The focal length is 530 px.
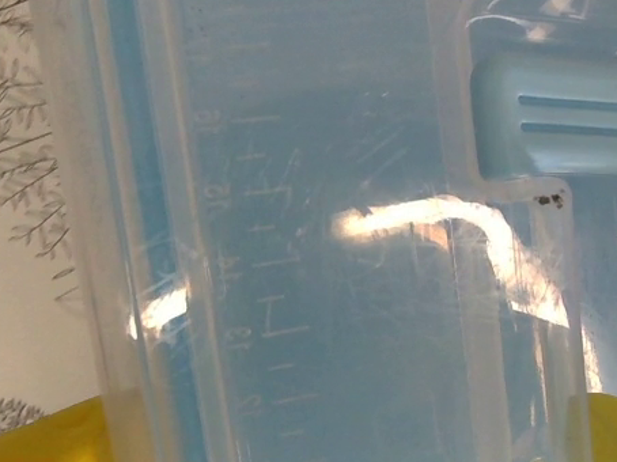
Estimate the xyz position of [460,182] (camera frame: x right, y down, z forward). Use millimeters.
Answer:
(62, -20, 211)

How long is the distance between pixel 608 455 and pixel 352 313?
13.7 centimetres

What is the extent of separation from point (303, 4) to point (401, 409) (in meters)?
0.163

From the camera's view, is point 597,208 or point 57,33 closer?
point 57,33

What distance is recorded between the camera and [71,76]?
19.4cm

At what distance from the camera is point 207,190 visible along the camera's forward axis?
0.204 metres

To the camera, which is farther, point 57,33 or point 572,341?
point 572,341

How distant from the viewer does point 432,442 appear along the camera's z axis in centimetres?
21.1

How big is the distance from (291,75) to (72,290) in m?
0.113

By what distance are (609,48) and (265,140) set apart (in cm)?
15.0

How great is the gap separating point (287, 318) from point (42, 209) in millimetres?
96

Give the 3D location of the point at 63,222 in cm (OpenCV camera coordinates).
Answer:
(-8.7, -0.3, 19.6)

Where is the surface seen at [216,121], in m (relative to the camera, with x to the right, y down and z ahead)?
(-0.034, -0.041, 0.202)

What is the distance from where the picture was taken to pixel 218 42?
20.0 cm

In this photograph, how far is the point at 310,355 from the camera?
0.682 ft

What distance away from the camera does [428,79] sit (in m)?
0.207

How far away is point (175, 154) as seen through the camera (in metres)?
0.201

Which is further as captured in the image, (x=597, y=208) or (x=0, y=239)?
(x=597, y=208)

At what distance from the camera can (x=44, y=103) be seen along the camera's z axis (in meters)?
0.193

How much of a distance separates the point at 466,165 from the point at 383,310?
6.8 cm

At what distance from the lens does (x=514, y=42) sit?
208 mm
